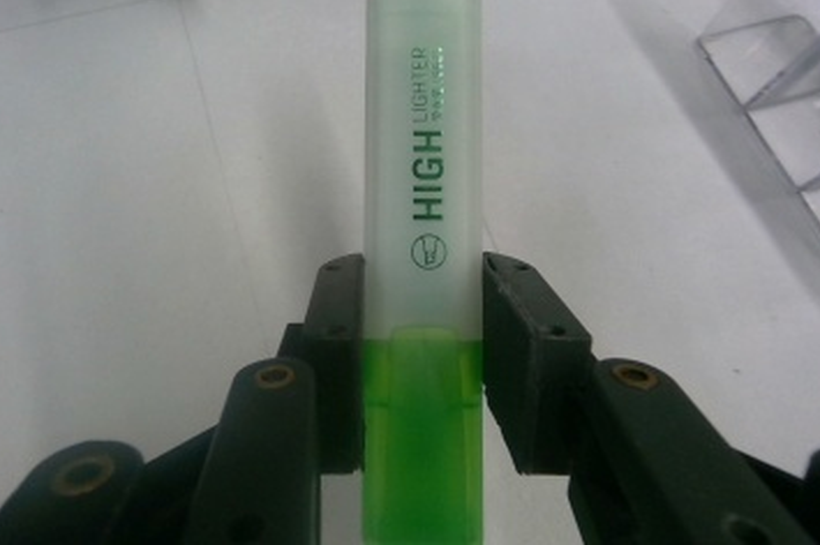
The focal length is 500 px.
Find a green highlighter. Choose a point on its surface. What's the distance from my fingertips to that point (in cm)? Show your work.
Where the fingertips would meet: at (417, 296), depth ~ 11.2 cm
Green highlighter: at (421, 356), depth ~ 8.1 cm
Ahead = object depth - fingertip depth = 8.1 - 11.2 = -3.1 cm
Right of the fingertips ~ -0.2 cm
Down from the fingertips ~ 0.8 cm
Distance = sqrt(ahead**2 + right**2 + down**2) = sqrt((-3.1)**2 + (-0.2)**2 + 0.8**2) = 3.2 cm
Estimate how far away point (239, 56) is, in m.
0.221
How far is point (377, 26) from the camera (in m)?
0.090
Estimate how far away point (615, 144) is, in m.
0.208
